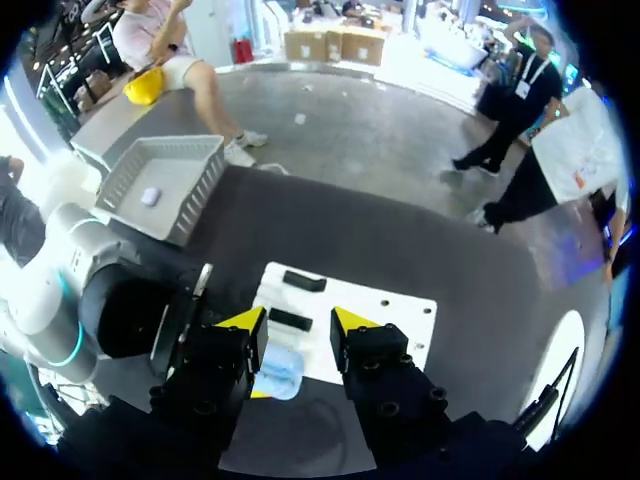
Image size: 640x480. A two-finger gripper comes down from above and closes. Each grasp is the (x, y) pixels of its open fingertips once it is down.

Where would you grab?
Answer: [[142, 211], [159, 184]]

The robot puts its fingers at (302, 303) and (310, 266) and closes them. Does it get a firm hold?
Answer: Yes

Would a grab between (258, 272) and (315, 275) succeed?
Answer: No

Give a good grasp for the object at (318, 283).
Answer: [[300, 296], [308, 272]]

